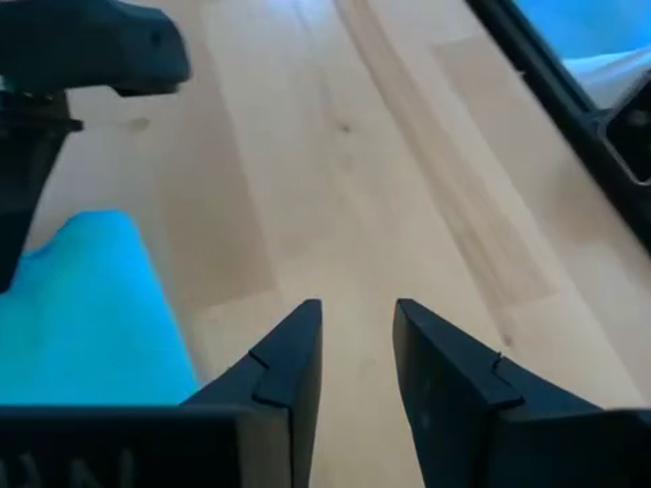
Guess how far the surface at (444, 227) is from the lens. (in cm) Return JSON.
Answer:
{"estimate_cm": 23.4}
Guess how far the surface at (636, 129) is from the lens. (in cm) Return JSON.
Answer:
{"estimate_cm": 22.1}
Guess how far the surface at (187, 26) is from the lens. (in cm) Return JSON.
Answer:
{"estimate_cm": 31.1}
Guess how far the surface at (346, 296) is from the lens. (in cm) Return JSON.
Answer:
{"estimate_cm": 21.5}
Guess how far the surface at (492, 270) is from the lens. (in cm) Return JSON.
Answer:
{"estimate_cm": 22.3}
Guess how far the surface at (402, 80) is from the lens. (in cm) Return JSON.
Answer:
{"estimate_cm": 28.7}
